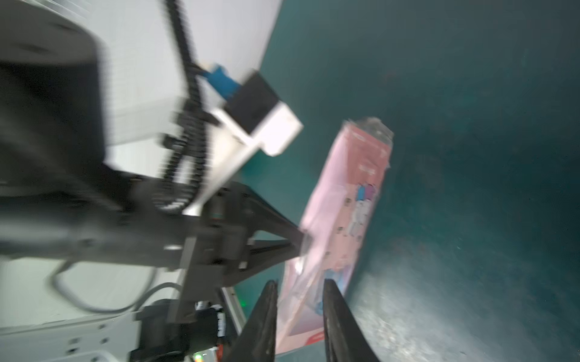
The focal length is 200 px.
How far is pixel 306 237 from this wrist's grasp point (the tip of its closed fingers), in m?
0.09

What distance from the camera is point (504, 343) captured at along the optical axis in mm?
143

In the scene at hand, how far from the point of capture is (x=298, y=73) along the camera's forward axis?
41.6 cm

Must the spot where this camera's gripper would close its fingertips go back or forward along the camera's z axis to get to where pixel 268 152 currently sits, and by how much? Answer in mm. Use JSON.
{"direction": "forward", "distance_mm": 34}

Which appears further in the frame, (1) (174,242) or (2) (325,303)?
(1) (174,242)

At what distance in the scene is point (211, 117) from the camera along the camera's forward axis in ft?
0.37

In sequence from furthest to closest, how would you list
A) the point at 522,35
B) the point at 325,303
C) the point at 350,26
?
the point at 350,26, the point at 522,35, the point at 325,303

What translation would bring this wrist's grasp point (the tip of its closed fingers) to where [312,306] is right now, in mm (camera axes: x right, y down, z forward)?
(16, 52, 79)

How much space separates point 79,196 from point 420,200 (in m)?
0.26

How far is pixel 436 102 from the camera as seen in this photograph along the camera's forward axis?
0.21 metres

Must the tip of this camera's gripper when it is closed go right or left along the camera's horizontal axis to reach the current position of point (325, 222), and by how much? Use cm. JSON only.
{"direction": "right", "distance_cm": 2.7}

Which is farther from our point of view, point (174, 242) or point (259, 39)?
point (259, 39)

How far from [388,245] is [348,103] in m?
0.19

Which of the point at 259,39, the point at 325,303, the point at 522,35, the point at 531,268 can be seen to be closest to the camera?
the point at 325,303

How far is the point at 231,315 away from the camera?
1.262ft

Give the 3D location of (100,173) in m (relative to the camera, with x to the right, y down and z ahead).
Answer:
(-0.102, -0.002, 0.108)

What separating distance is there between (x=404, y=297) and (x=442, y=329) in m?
0.03

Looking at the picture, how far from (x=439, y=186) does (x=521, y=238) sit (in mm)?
63

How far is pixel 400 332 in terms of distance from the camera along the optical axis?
0.19 meters

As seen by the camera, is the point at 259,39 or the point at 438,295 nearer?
the point at 438,295

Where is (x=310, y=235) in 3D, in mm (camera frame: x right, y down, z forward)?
(16, 47, 178)

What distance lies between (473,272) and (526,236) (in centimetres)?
4.2

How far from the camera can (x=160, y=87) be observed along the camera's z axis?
46.9cm

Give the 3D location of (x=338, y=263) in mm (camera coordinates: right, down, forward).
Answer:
(43, 75, 189)

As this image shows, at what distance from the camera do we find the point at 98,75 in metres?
0.08

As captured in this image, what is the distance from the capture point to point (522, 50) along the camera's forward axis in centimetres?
17.1
